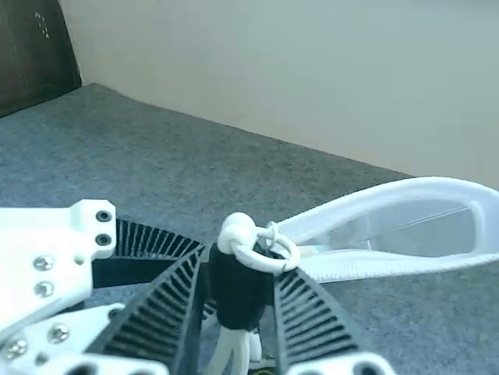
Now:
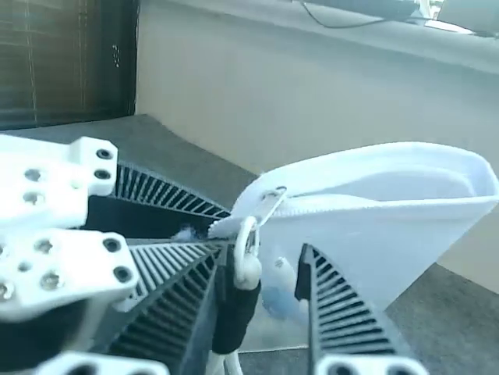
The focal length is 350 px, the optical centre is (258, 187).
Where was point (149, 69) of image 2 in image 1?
[82, 33]
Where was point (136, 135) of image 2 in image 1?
[89, 108]
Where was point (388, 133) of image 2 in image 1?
[339, 52]
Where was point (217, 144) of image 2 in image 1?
[173, 99]
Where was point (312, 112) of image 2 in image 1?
[260, 45]
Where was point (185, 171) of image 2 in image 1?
[147, 135]
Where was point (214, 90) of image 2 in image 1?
[155, 42]
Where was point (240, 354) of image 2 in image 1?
hidden
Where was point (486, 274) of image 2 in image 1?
[453, 173]
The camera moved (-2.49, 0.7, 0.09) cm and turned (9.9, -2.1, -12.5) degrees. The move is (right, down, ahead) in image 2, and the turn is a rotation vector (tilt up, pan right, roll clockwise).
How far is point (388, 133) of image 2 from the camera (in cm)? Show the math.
Same point in image 1: (339, 52)
Lens distortion: small
Corrected for the turn = (339, 52) rotated by (-9.9, 2.1, 12.5) degrees = (369, 137)
Parallax in x = 369 - 388 = -19 px
Pixels from centre = 369 - 258 = 111 px
Depth = (focal length × move right - pixels from centre × move ahead) / parallax = (350 × (-2.49) - 111 × 0.09) / (-19) = (-871.5 - 9.99) / (-19) = -881.49 / (-19) = 46.4 cm
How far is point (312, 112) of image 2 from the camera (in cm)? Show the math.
Same point in image 1: (260, 45)
Lens distortion: small
Corrected for the turn = (260, 45) rotated by (-9.9, 2.1, 12.5) degrees = (295, 116)
Parallax in x = 295 - 312 = -17 px
Pixels from centre = 295 - 258 = 37 px
Depth = (focal length × move right - pixels from centre × move ahead) / parallax = (350 × (-2.49) - 37 × 0.09) / (-17) = (-871.5 - 3.33) / (-17) = -874.83 / (-17) = 51.5 cm
